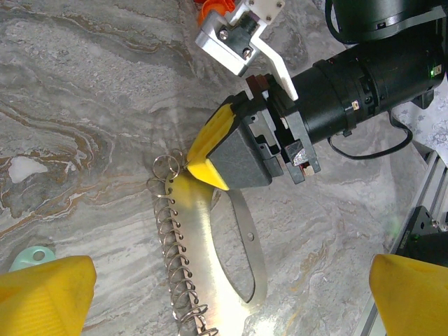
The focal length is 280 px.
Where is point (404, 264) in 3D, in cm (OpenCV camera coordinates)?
(5.2, 2.8, 7.9)

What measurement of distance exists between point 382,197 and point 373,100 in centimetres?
26.4

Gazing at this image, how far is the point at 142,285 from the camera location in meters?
0.198

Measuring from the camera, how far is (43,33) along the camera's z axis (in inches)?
9.08

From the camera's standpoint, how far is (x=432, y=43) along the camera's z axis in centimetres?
18.4

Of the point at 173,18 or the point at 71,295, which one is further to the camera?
the point at 173,18

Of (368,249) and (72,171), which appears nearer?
(72,171)

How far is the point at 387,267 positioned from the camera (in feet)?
0.276

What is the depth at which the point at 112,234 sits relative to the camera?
0.200 m

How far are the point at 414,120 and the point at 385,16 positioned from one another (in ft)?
1.752

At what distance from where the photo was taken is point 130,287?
0.193 meters

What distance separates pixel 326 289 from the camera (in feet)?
0.936

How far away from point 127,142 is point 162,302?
130mm

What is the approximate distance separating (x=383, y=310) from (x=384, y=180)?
398 mm

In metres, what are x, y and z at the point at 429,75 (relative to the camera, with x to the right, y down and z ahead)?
(0.142, -0.065, 0.190)

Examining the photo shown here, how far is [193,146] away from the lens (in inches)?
9.75

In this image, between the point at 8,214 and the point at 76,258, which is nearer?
the point at 76,258

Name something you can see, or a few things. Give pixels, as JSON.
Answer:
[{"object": "keyring", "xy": [210, 259]}]
